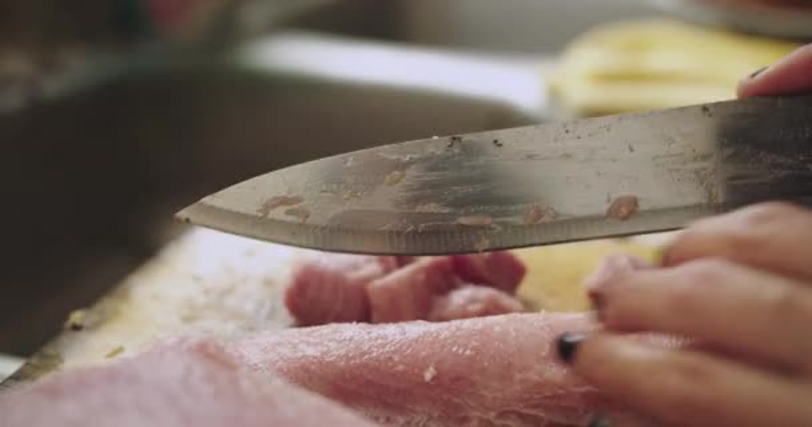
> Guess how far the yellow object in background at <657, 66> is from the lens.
Its depth is about 66cm.
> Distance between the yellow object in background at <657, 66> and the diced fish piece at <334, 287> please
It comes to 29cm.
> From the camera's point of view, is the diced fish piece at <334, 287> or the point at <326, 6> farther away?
I'd go with the point at <326, 6>.
